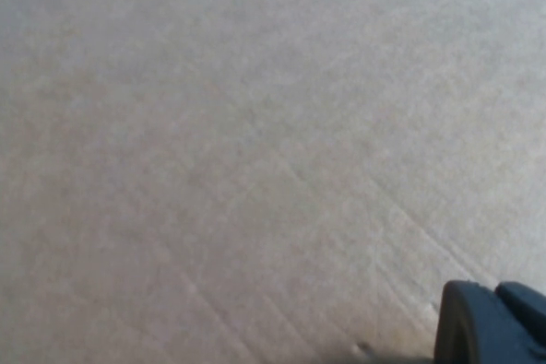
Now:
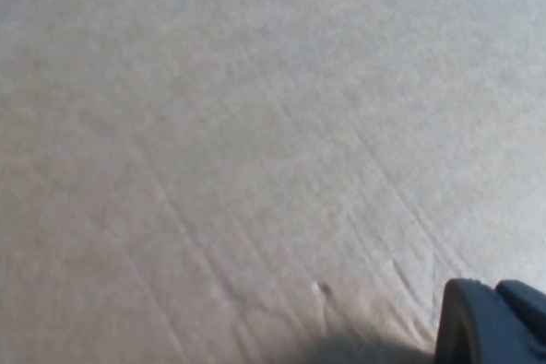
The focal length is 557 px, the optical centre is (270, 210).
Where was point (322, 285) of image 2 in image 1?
[361, 345]
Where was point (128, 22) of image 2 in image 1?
[140, 130]
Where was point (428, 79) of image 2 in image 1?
[440, 106]
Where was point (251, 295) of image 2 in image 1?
out of view
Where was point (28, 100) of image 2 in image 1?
[61, 228]
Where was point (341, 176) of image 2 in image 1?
[365, 228]
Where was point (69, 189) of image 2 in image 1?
[108, 303]
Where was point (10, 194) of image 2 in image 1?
[57, 320]
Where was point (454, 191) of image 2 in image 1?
[486, 215]
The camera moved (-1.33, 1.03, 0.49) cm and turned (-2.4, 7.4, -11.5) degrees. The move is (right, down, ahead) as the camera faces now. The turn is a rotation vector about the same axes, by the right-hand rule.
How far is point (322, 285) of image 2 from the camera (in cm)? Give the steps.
In image 1: (361, 345)
Lens distortion: small
Without the rotation = (361, 345) rotated by (2.4, -7.4, 11.5) degrees = (262, 327)
Parallax in x = 262 - 322 = -60 px
Pixels from centre = 262 - 270 = -8 px
Depth = (focal length * move right - pixels from centre * move ahead) / parallax = (557 * (-1.33) - (-8) * 0.49) / (-60) = (-740.81 - (-3.92)) / (-60) = -736.89 / (-60) = 12.3 cm
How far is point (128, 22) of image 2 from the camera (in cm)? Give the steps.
In image 1: (140, 130)
Lens distortion: small
Without the rotation = (140, 130) rotated by (2.4, -7.4, 11.5) degrees = (83, 70)
Parallax in y = 70 - 22 = 48 px
Pixels from centre = 70 - 210 = -140 px
Depth = (focal length * move down - pixels from centre * move ahead) / parallax = (557 * 1.03 - (-140) * 0.49) / 48 = (573.71 - (-68.6)) / 48 = 642.31 / 48 = 13.4 cm
